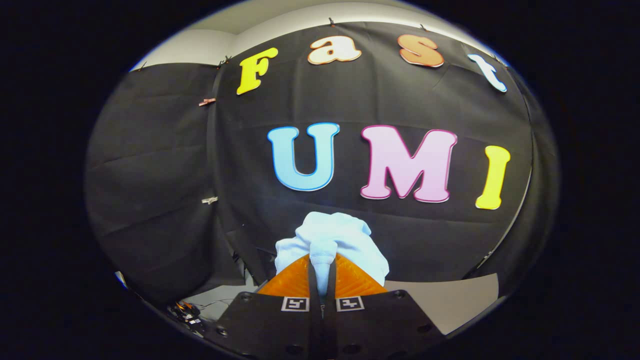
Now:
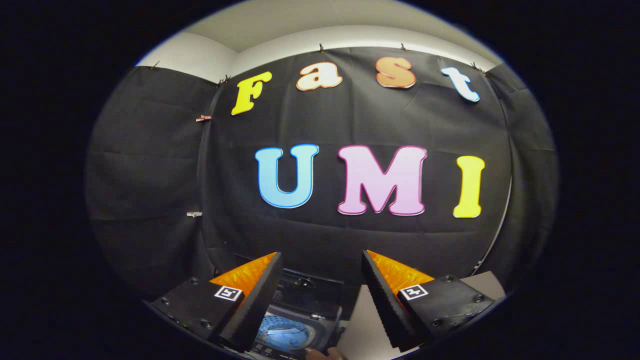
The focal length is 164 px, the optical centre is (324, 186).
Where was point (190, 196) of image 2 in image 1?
[203, 182]
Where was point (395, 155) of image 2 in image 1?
[424, 138]
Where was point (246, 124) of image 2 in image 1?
[254, 103]
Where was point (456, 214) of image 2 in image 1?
[478, 204]
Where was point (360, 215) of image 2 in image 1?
[383, 200]
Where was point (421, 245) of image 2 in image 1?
[441, 233]
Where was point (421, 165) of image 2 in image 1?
[450, 151]
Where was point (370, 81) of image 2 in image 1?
[393, 56]
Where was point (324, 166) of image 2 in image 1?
[345, 147]
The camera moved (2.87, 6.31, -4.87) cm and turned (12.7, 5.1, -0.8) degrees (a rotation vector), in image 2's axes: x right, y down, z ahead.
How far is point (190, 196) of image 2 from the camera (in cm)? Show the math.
In image 1: (203, 182)
Lens distortion: too large to triangulate
Estimated depth ≈ 77.3 cm
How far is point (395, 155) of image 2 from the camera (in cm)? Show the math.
In image 1: (424, 138)
Lens distortion: too large to triangulate
Estimated depth ≈ 59.1 cm
